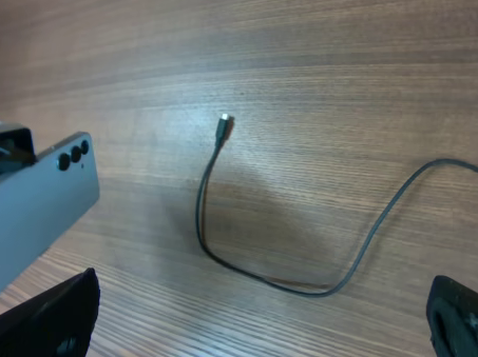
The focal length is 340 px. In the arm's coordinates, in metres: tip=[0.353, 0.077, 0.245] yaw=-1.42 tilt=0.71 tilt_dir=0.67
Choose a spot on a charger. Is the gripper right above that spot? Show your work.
Charger: pixel (223, 131)
Going straight down, the gripper lands at: (370, 246)
Error right in the image ≈ -0.164 m
Error up in the image ≈ 0.130 m
Image right, in the arm's axes = (cos(yaw), sin(yaw)) = (cos(-1.42), sin(-1.42)) = (0.150, -0.989)
Image up, in the arm's axes = (-sin(yaw), cos(yaw)) = (0.989, 0.150)
Move = error right × image right + error up × image up = -0.164 × (0.150, -0.989) + 0.130 × (0.989, 0.150) = (0.104, 0.182) m
Target = tip + move = (0.353, 0.077) + (0.104, 0.182) = (0.457, 0.259) m
Distance to move = √(0.104² + 0.182²) = 0.210 m
Lined up (within 0.02 m)? 0.210 ≥ 0.02, so no
